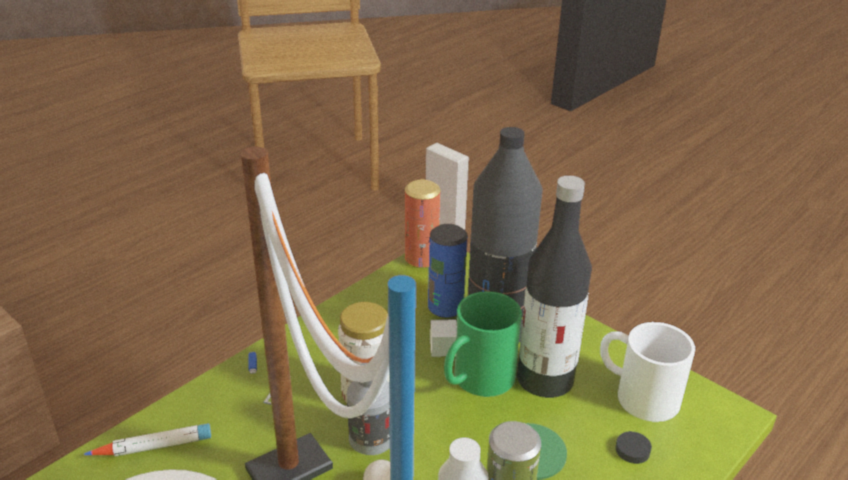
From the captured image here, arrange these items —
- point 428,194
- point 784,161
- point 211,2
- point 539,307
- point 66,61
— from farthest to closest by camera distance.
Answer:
point 211,2 → point 66,61 → point 784,161 → point 428,194 → point 539,307

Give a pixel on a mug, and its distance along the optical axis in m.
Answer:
(484, 349), 1.051 m

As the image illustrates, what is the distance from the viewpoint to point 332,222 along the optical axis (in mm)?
2784

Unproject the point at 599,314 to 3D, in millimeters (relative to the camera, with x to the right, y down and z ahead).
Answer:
(500, 212, 2411)

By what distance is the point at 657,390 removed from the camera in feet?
3.399

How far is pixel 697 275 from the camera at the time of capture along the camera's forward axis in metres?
2.572

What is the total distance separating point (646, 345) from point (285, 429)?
473mm

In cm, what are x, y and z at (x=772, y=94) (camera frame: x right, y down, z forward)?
(151.1, -63.1, 367.0)

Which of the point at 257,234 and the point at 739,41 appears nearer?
the point at 257,234

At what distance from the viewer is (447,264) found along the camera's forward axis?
46.00 inches

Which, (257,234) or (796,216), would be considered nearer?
(257,234)

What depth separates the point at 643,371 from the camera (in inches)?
40.56

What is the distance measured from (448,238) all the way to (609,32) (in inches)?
101.05

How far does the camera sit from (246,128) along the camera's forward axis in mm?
3330

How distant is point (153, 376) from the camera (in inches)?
85.68

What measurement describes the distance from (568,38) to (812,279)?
4.437 feet

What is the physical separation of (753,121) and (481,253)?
106.94 inches

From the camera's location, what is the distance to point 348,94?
3605 mm
